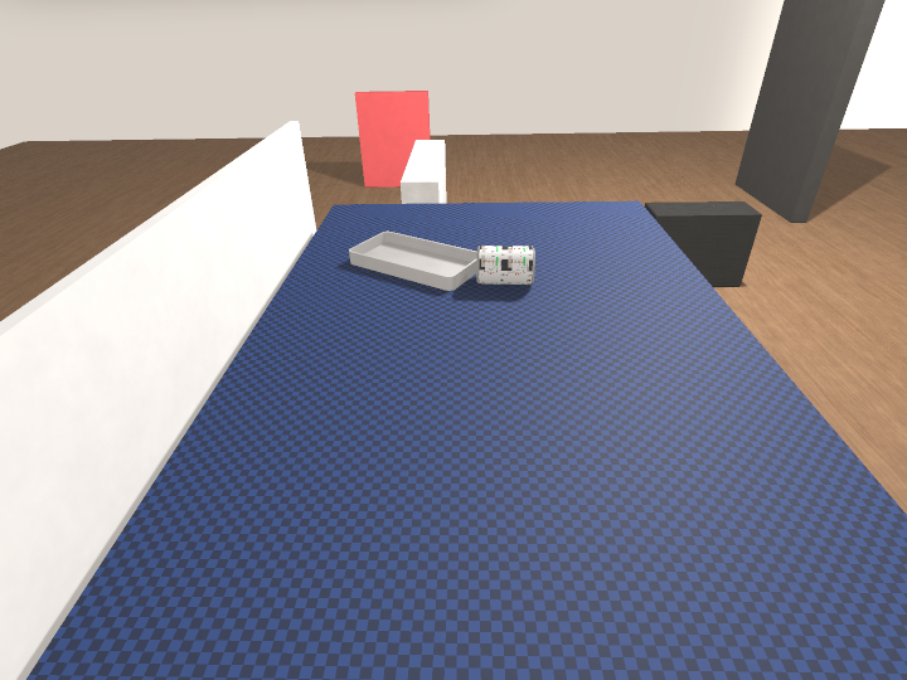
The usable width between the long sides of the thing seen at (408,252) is 5 in.
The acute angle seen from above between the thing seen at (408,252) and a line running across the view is 32 degrees.
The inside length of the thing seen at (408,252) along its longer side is 10 in.
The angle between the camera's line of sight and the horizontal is 33 degrees.
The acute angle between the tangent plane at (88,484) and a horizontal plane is 90 degrees.
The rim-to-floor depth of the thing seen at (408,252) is 1 in.
